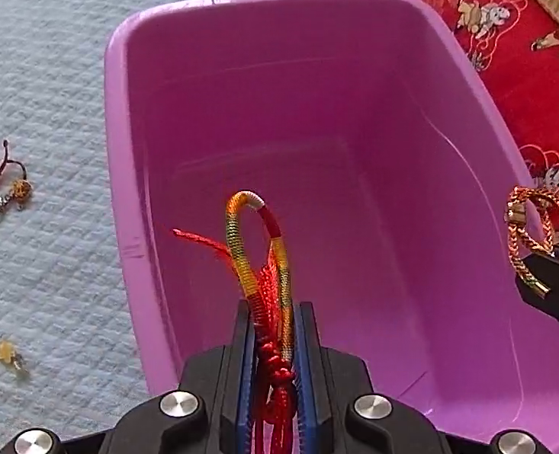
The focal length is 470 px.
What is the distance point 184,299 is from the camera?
39.6cm

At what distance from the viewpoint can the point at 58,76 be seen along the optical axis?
0.465m

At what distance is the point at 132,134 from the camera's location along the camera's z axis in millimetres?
259

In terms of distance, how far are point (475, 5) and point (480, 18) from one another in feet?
0.055

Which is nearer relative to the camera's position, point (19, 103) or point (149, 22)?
point (149, 22)

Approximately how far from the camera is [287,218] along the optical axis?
1.473 ft

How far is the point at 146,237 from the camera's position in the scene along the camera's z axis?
0.237 meters

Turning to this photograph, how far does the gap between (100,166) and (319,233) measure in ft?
0.741

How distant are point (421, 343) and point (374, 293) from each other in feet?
0.222

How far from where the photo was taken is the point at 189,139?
417mm

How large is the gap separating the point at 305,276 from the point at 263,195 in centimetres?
8.8

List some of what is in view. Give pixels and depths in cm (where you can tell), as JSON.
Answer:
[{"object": "pink plastic bin", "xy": [123, 161], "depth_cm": 24.7}, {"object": "red cord bracelet", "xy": [1, 192]}]

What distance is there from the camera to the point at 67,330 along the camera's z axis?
383 mm

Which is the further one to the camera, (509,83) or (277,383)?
(509,83)

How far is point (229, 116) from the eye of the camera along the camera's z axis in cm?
40.9

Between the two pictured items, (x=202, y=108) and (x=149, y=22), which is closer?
(x=149, y=22)

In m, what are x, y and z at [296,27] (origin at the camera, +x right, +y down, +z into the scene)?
(0.013, -0.152, 0.333)

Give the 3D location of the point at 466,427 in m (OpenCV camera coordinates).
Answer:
(0.155, 0.169, 0.343)
